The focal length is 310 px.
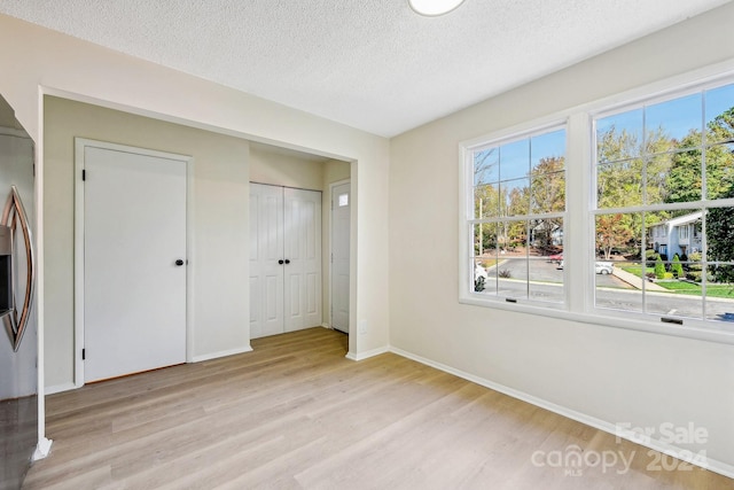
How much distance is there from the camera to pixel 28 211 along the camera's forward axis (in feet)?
5.04

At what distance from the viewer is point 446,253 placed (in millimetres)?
3035

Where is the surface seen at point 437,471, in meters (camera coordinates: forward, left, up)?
(1.69, -0.38, -1.23)

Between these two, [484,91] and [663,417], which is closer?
[663,417]

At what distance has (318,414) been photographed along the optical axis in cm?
223

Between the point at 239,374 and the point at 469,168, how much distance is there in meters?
2.90

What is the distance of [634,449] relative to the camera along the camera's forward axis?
6.10 ft

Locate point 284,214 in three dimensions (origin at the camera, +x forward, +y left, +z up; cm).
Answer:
(435, 115, 43)

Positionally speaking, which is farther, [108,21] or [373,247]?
[373,247]

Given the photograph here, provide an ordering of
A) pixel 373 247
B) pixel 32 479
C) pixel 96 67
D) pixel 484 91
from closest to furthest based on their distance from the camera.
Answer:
pixel 32 479 → pixel 96 67 → pixel 484 91 → pixel 373 247

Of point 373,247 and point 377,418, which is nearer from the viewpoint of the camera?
point 377,418

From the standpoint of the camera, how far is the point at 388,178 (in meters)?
3.67

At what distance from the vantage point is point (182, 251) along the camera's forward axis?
3168 mm

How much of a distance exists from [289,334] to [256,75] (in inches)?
125

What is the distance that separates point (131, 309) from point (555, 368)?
143 inches

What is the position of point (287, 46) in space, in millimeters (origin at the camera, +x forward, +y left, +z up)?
(1986, 509, 1268)

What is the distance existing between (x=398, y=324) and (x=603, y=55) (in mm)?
2892

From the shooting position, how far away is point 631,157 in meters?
2.03

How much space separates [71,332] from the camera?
2617 millimetres

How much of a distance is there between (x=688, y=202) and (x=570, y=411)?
60.4 inches

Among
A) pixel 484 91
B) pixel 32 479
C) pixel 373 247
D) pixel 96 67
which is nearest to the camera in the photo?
pixel 32 479

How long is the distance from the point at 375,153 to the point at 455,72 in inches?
55.2

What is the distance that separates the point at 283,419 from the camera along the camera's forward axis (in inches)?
85.6
